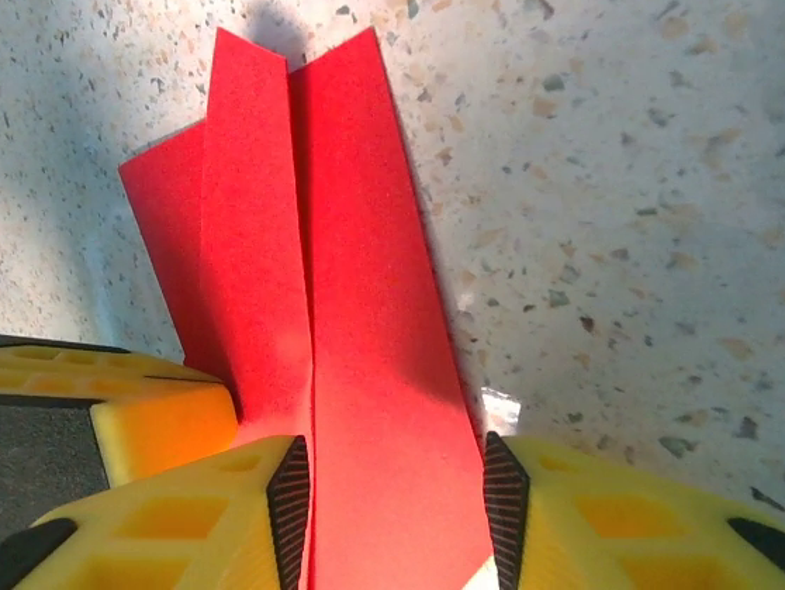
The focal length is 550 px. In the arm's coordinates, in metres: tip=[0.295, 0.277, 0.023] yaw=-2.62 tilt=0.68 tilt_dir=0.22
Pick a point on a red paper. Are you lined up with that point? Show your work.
Red paper: at (401, 520)
Where the gripper would land if lowered vertically: (446, 422)
Gap right in the picture ≈ -0.011 m
Gap up in the picture ≈ -0.028 m
Picture right, in the arm's axes = (cos(yaw), sin(yaw)) = (cos(-2.62), sin(-2.62)) = (-0.867, -0.498)
Picture up, in the arm's axes = (-sin(yaw), cos(yaw)) = (0.498, -0.867)
Move = gap right × picture right + gap up × picture up = -0.011 × (-0.867, -0.498) + (-0.028) × (0.498, -0.867) = (-0.004, 0.030) m
New position = tip + move = (0.295, 0.277) + (-0.004, 0.030) = (0.291, 0.307) m
Length of the move = √((-0.004)² + 0.030²) = 0.030 m
Lined up (within 0.02 m)? 0.030 ≥ 0.02, so no
